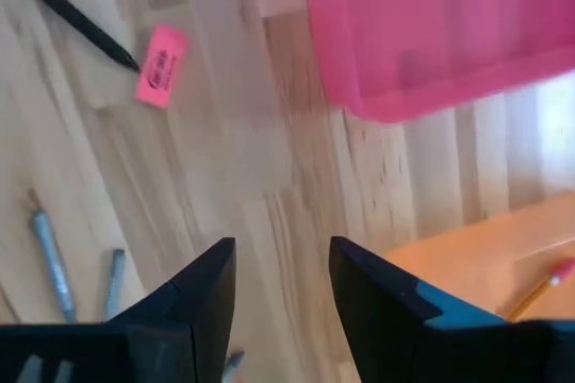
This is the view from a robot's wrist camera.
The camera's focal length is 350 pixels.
- Measured side to side, is the pink eraser @ 168,46 larger than 0.05 meters? Reply YES or NO.
= NO
- I want to know how far the grey crayon @ 40,217 is from the camera. Give it in m. Digits only.
= 0.231
- Distance of the pink eraser @ 168,46 from the lens (m)? Digits only.
= 0.220
- What is the longest measurement of the pink eraser @ 168,46 (m)? Digits only.
= 0.049
